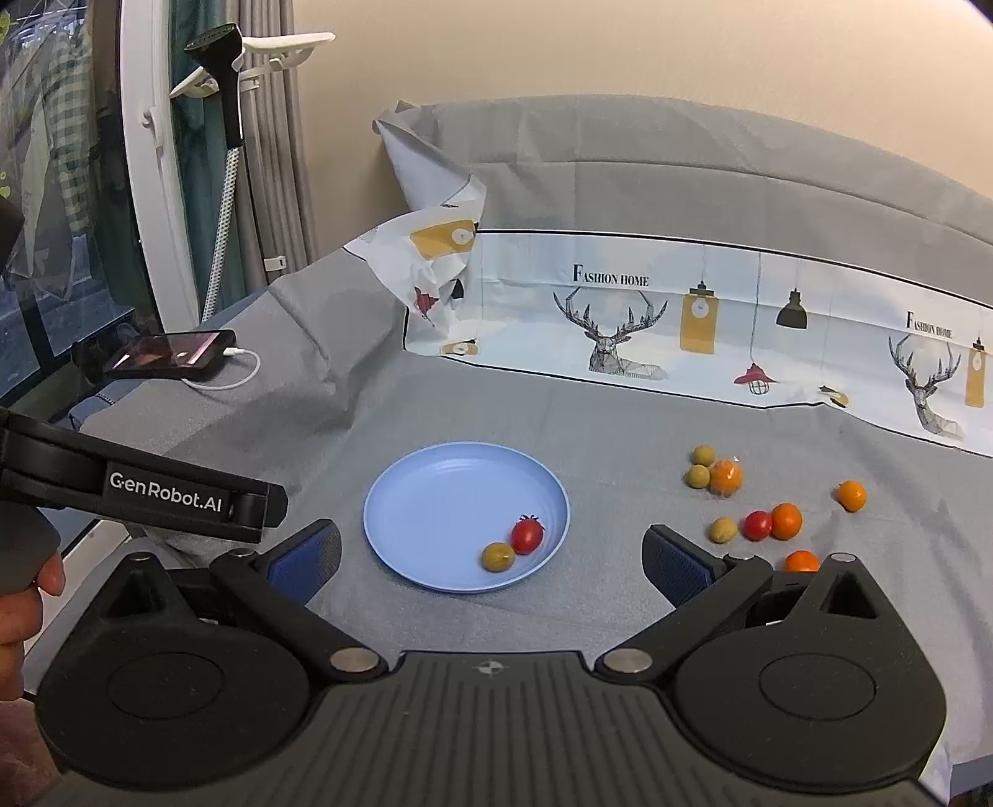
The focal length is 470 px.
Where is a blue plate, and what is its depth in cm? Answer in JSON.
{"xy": [446, 500], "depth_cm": 46.8}
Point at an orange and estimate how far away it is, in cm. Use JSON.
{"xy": [787, 519], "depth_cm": 39.9}
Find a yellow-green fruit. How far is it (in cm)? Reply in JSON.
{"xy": [698, 477], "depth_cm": 47.7}
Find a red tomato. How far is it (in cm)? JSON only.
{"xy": [525, 536], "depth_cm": 40.5}
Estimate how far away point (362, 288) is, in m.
0.60
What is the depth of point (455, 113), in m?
0.71
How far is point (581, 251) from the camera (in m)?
0.72
